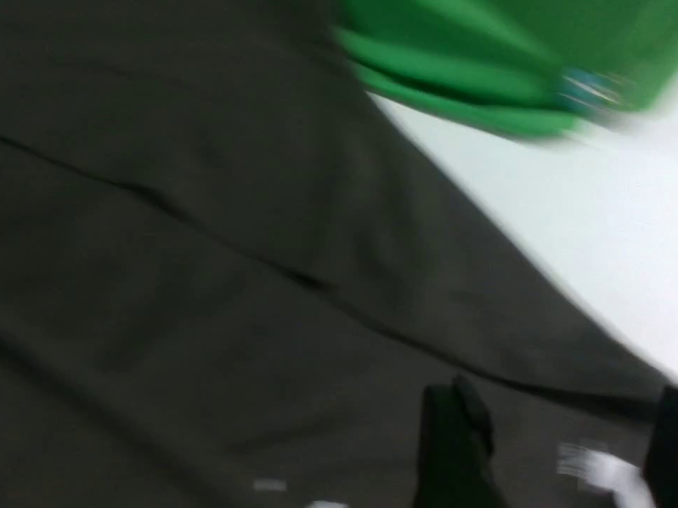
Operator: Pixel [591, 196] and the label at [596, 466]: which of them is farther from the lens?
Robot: pixel [591, 196]
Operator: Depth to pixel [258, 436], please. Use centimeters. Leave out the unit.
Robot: 33.2
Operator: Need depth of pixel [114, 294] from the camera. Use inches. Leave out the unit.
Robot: 13.6
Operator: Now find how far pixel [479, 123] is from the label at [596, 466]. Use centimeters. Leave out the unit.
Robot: 23.2
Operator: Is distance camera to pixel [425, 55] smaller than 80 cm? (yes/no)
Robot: Yes
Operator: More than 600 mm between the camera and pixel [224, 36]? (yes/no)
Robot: No
